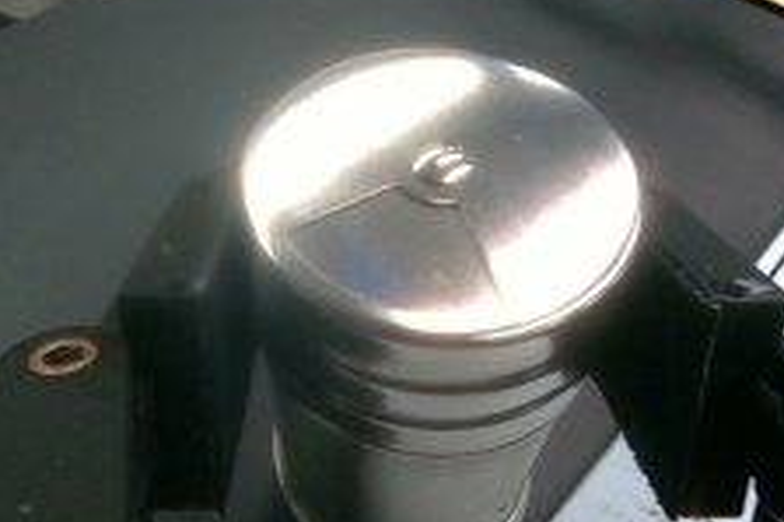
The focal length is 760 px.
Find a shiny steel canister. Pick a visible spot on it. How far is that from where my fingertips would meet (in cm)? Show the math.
Where the fingertips would meet: pixel (408, 214), depth ≈ 11.2 cm
Shiny steel canister: pixel (439, 180), depth ≈ 6.4 cm
Ahead = object depth − fingertip depth = 6.4 − 11.2 = -4.8 cm
Right of the fingertips ≈ -0.2 cm
Down from the fingertips ≈ -0.4 cm
Straight-line distance = √(ahead² + right² + down²) = √((-4.8)² + (-0.2)² + (-0.4)²) = 4.8 cm
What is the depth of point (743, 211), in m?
0.19
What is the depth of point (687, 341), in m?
0.07
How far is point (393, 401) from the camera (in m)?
0.06
